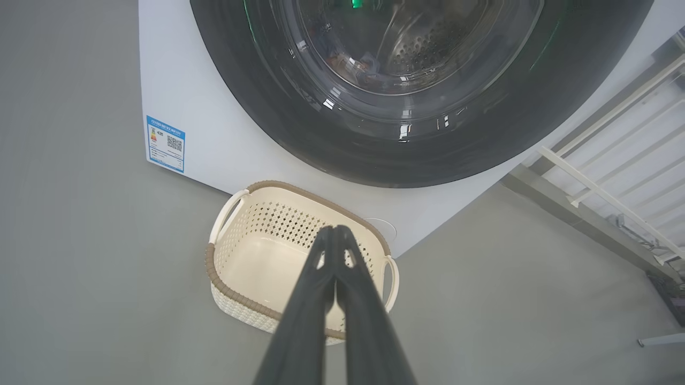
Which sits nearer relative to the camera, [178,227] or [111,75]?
[178,227]

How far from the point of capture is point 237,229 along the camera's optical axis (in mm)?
458

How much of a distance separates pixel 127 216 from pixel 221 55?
0.33 meters

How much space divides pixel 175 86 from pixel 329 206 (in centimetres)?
31.1

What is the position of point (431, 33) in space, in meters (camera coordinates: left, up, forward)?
(-0.108, 0.187, 0.314)

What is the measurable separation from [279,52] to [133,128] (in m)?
0.43

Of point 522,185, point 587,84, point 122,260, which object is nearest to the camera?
point 587,84

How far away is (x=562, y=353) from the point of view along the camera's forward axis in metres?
0.68

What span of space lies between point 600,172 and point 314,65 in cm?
157.2

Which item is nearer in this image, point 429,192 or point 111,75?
point 429,192

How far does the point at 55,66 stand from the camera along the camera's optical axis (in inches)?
21.86

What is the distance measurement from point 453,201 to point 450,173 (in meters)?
0.12

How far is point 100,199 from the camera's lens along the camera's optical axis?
16.99 inches

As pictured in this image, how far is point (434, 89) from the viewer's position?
1.148ft

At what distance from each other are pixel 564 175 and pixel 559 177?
0.02m

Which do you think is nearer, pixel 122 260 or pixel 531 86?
pixel 531 86

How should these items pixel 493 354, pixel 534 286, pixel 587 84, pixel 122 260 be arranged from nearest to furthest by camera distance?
pixel 587 84 < pixel 122 260 < pixel 493 354 < pixel 534 286

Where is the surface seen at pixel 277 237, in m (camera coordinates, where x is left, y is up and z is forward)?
(0.134, -0.104, 0.540)

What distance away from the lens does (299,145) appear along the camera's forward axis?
38.0cm

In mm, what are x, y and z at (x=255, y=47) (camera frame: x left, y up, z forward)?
(103, 166, 307)

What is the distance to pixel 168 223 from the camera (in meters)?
0.46

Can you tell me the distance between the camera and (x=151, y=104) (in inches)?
16.01

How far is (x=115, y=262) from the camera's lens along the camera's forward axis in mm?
388
